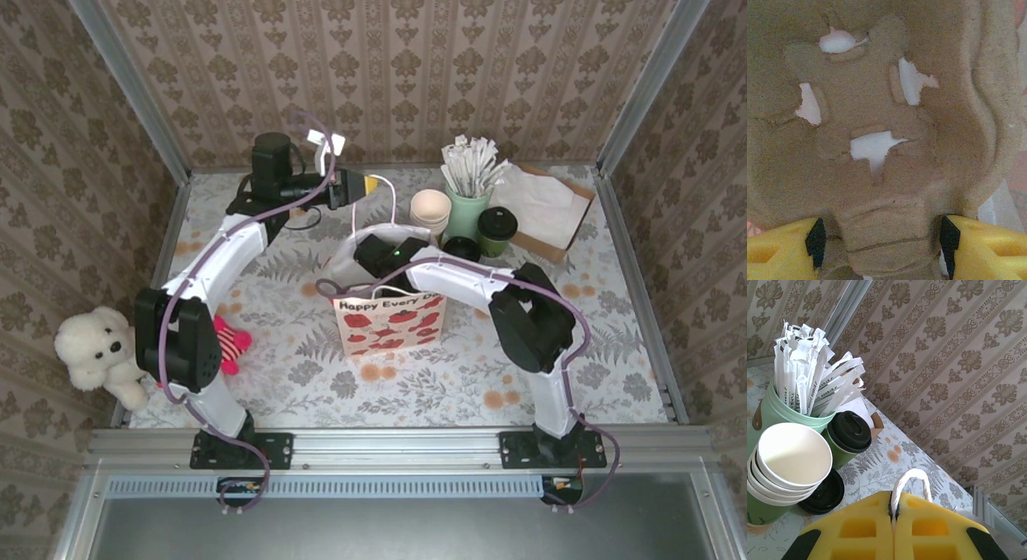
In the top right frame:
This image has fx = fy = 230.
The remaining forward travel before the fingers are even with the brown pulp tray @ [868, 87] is 3.8 cm.
